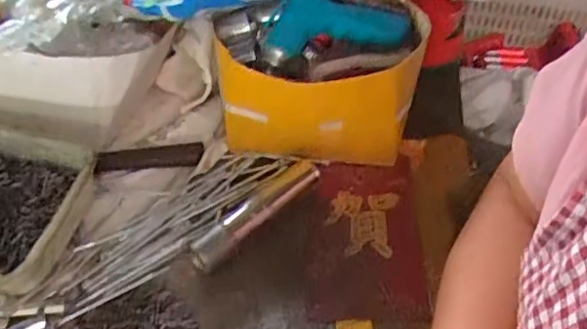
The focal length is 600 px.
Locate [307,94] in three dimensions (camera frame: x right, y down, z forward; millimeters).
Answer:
(11, -55, 471)

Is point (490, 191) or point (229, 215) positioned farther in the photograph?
point (229, 215)

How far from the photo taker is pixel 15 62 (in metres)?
0.492

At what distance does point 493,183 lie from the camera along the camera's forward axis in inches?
16.57

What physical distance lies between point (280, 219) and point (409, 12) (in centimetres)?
22.1

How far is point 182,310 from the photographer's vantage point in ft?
1.416

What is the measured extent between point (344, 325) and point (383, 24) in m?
0.263

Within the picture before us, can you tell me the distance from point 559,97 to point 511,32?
1228 millimetres

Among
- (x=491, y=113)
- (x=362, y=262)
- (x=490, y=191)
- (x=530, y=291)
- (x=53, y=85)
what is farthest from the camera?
(x=491, y=113)

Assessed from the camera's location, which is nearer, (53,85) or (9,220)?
(9,220)

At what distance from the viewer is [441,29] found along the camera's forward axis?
575 mm

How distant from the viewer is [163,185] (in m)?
0.515

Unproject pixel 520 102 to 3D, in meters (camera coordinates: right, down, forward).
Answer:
(0.360, -0.099, 0.949)

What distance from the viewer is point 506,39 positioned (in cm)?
144.1

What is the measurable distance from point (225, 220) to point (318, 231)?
74mm

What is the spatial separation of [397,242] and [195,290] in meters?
0.158

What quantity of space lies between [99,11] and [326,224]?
0.259 m

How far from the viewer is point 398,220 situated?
0.488m

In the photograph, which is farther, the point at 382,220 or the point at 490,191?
the point at 382,220

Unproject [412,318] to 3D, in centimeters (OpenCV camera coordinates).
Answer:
(8.4, 10.8, 42.2)

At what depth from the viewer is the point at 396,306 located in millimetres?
430

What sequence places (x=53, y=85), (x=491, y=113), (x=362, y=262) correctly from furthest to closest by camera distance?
(x=491, y=113)
(x=53, y=85)
(x=362, y=262)

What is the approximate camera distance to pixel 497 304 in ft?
1.169
